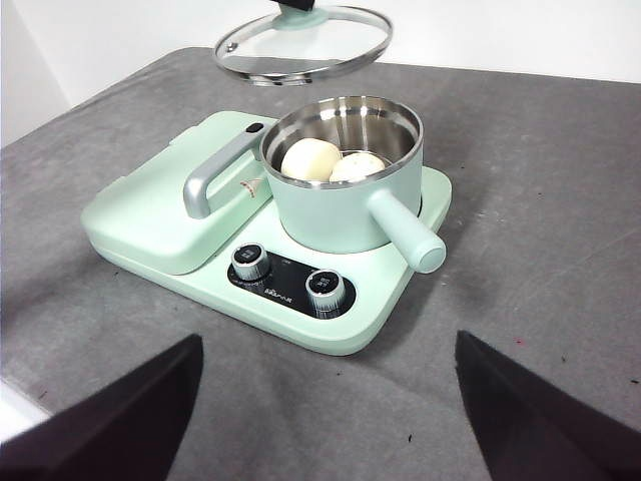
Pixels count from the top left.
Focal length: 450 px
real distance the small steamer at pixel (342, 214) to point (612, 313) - 259 mm.
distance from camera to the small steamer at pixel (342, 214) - 400 mm.
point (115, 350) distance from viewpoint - 460 mm.
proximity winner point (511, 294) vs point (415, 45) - Point (511, 294).
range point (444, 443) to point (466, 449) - 16 mm.
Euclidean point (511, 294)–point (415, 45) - 560 mm.
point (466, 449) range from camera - 343 mm.
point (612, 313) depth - 409 mm.
